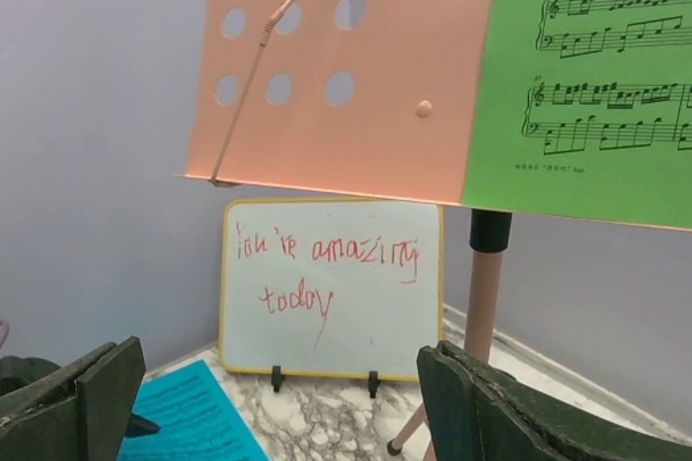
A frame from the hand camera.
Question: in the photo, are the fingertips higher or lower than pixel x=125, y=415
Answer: In the photo, the fingertips appear higher than pixel x=125, y=415.

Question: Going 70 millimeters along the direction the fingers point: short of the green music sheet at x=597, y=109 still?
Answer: Yes

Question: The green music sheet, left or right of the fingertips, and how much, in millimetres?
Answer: Measured left/right from the fingertips, the green music sheet sits 139 millimeters right.

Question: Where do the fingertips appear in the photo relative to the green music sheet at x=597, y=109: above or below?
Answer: The fingertips appear below the green music sheet at x=597, y=109 in the photo.

